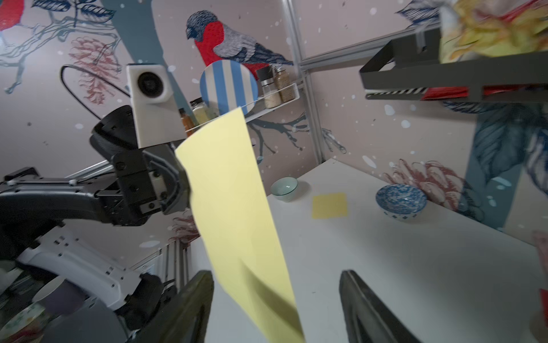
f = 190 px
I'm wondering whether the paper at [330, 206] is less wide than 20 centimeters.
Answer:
Yep.
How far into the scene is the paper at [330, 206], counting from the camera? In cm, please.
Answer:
67.0 centimeters.
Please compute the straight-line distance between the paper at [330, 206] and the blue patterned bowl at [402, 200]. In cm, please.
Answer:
21.4 centimeters.
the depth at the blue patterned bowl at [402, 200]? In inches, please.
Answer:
22.4 inches.
